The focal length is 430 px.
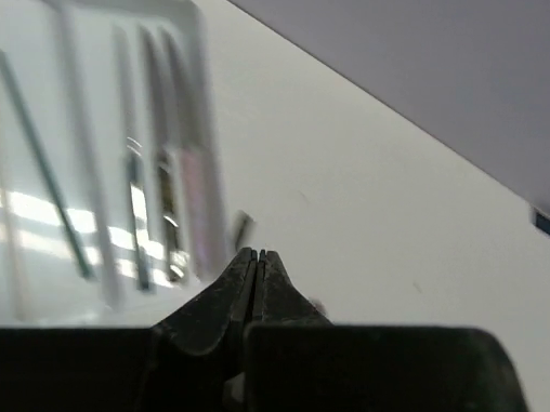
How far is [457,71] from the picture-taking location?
478 millimetres

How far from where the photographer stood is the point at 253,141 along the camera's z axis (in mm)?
441

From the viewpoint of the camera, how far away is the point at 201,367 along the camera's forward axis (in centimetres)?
4.5

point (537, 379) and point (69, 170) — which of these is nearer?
point (69, 170)

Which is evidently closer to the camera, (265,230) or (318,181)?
(265,230)

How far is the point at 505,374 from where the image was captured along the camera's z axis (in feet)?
0.106

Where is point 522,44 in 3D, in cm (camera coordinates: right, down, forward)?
(24.7, -16.1, 42.1)

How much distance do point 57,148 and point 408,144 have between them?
431 millimetres

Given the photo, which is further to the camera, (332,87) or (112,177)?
(332,87)

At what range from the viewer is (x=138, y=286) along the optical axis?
1.146ft

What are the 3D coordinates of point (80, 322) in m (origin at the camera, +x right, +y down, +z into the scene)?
(-0.149, 0.090, 0.323)

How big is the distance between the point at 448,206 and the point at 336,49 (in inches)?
11.02

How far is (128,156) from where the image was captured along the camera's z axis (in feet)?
1.184

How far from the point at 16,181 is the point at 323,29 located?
13.12 inches

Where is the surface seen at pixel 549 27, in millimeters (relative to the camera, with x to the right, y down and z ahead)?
(258, -168, 397)

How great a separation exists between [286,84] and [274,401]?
1.544 ft

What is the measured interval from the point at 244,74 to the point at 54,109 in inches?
7.54

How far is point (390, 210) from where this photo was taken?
53.8 cm

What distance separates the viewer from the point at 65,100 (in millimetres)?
341

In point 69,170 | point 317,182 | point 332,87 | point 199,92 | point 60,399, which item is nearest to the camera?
point 60,399

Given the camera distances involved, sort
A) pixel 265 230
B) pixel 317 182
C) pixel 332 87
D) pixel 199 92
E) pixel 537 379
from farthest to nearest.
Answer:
pixel 537 379 → pixel 332 87 → pixel 317 182 → pixel 265 230 → pixel 199 92

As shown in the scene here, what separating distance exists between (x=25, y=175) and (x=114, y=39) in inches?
5.60

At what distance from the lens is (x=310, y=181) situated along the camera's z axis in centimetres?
47.4
